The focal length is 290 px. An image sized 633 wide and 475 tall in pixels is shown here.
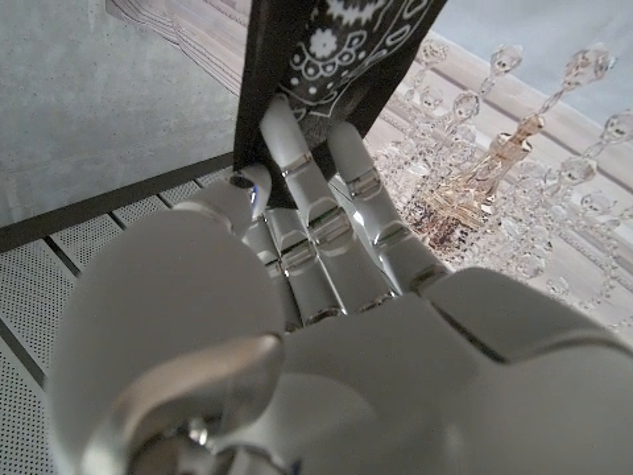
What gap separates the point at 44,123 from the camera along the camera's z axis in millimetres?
717

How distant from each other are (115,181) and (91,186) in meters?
0.083

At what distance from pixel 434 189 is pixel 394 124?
7.9 cm

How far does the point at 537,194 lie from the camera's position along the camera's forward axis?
0.993 feet

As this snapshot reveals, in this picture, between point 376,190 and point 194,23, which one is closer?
point 376,190

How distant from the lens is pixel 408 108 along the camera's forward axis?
316mm

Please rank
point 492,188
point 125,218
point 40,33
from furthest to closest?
point 125,218, point 40,33, point 492,188

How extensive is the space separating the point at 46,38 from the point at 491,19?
2.849ft

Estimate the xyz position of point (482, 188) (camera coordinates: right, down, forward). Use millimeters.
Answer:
(169, -47, 322)

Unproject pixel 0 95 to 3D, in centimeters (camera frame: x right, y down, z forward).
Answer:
(-71.5, -29.5, 60.8)

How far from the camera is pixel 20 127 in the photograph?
0.677 m

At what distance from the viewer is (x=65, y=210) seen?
0.902 m

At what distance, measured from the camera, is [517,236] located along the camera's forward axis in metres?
0.327

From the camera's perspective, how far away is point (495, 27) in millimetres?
257

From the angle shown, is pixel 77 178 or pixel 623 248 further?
pixel 77 178

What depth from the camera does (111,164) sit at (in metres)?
0.965

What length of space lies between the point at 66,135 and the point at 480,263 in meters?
1.043

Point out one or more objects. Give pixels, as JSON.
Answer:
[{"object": "bandana", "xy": [329, 53]}]
